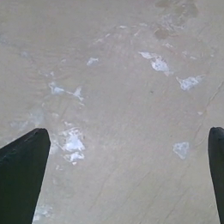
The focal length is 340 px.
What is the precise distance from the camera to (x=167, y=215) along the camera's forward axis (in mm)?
327

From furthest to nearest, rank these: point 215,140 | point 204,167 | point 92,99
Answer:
point 92,99
point 204,167
point 215,140

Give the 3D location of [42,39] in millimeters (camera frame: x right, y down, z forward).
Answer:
(-77, -81, 376)

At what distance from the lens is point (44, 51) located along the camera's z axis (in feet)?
1.23

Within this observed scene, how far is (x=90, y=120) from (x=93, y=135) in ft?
0.05

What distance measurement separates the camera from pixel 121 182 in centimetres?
33.8

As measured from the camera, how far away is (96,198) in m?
0.34

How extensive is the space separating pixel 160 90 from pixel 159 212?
121 mm

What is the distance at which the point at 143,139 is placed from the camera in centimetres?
34.2

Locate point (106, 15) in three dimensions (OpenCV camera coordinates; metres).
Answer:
(-0.006, -0.108, 0.371)

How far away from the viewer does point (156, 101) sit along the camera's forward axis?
1.138 ft

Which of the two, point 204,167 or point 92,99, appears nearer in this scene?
point 204,167

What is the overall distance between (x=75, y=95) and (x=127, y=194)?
0.11m

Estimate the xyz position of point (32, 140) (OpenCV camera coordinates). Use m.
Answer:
(-0.029, 0.010, 0.129)

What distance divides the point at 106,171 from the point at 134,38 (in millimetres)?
144

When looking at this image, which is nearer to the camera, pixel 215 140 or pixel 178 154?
pixel 215 140

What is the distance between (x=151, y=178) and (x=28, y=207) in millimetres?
222

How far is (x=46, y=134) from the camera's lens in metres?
0.15

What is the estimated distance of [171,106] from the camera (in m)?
0.34

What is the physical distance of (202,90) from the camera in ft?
1.12

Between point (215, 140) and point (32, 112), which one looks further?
point (32, 112)

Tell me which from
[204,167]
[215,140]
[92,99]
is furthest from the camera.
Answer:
[92,99]

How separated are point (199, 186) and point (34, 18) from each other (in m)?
0.26
